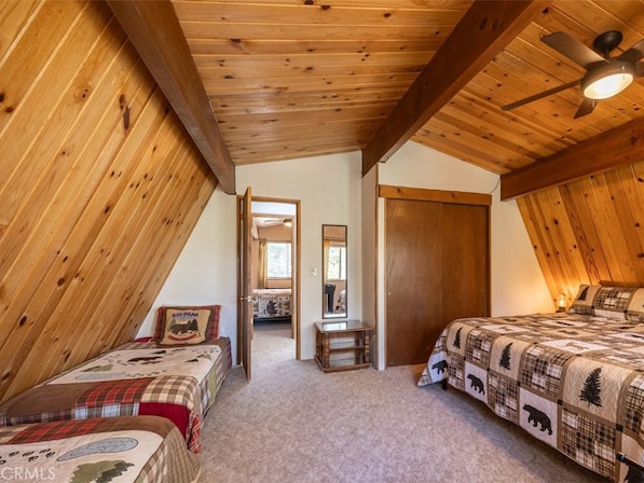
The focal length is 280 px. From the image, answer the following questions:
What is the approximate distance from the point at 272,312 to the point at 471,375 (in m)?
3.92

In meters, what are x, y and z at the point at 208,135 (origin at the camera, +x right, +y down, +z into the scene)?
(-0.81, -0.76, 2.00)

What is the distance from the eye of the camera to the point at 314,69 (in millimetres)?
1968

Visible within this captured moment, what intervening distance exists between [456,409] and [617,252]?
258 cm

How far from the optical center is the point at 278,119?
2551 mm

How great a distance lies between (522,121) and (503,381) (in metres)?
2.30

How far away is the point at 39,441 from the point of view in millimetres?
1326

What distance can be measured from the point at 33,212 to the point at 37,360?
4.26ft

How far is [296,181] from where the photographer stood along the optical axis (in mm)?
3630

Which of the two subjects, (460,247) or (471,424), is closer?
(471,424)

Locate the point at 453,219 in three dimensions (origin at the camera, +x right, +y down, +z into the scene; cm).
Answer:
(171, -29, 370)

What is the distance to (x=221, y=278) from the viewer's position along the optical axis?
11.2ft

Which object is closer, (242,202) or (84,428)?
(84,428)

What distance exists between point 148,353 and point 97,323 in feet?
1.65

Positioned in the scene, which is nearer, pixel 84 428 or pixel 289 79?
pixel 84 428

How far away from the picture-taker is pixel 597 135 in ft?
8.90

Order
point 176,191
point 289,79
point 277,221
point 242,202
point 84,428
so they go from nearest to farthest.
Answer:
point 84,428, point 289,79, point 176,191, point 242,202, point 277,221

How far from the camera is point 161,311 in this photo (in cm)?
306

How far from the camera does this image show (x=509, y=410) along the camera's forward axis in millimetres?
2032

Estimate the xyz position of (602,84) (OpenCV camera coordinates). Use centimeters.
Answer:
(158, -89, 162)

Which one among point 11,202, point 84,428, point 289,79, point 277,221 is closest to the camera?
point 11,202

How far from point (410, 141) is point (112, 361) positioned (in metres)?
3.86

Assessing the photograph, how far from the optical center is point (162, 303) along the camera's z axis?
3209 mm
